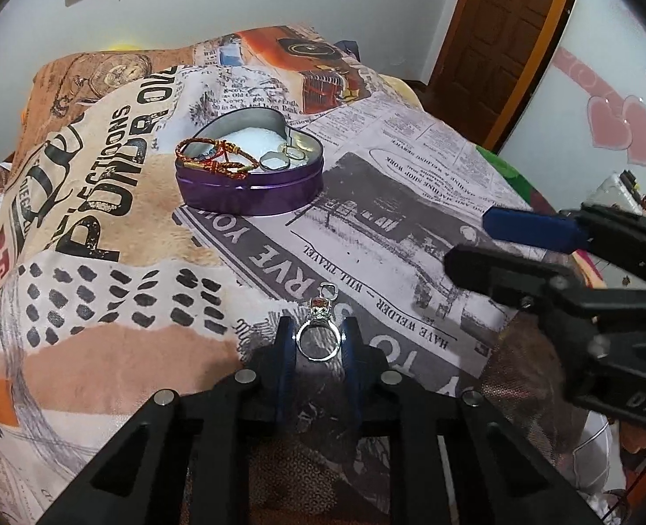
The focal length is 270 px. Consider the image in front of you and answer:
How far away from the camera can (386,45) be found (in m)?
1.359

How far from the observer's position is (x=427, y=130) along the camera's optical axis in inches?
10.45

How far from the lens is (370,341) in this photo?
12.8cm

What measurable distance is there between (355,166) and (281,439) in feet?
0.653

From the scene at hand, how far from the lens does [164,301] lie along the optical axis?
0.109 meters

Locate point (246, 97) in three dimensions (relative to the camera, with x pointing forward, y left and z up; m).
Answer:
(0.239, 0.081, 0.173)

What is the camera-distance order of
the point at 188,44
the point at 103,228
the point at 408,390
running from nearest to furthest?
the point at 408,390 < the point at 103,228 < the point at 188,44

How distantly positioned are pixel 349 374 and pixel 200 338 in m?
0.063

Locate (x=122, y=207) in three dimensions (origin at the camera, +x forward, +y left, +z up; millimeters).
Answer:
(133, 126, 34)

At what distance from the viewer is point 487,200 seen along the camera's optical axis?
0.674 feet

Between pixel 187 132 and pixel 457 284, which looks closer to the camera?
pixel 457 284

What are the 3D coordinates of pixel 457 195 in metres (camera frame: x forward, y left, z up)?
(0.210, -0.117, 0.058)

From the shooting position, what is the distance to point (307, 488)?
6.9 centimetres

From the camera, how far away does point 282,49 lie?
46.5 centimetres

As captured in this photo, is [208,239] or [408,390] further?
[208,239]

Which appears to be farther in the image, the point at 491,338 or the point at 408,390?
the point at 491,338

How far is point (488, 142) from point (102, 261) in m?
1.335

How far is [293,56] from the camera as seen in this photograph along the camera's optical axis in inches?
18.02

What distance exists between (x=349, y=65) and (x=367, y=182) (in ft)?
1.341

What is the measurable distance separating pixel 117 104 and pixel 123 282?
0.235m

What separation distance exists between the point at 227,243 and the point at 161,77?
9.97 inches

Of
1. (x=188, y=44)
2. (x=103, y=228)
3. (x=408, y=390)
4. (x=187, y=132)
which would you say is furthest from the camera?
(x=188, y=44)

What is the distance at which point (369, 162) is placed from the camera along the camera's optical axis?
0.217 meters
